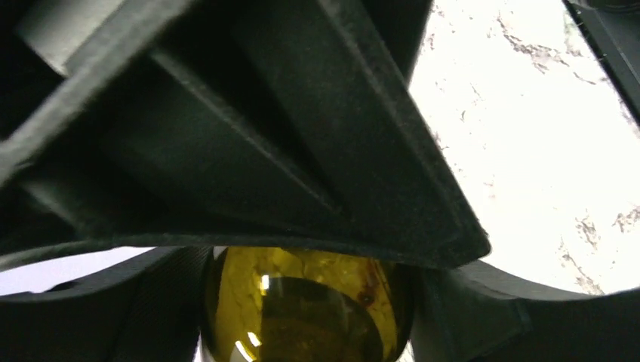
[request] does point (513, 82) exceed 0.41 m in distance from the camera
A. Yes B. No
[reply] B.
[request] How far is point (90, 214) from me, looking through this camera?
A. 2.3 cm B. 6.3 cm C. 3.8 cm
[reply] B.
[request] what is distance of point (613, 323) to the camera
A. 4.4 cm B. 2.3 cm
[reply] A.
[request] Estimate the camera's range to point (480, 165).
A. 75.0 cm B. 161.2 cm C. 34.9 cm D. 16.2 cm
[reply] C.
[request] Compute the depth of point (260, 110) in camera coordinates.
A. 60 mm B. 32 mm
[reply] A.
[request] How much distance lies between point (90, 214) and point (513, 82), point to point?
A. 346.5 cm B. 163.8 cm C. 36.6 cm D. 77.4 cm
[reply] C.
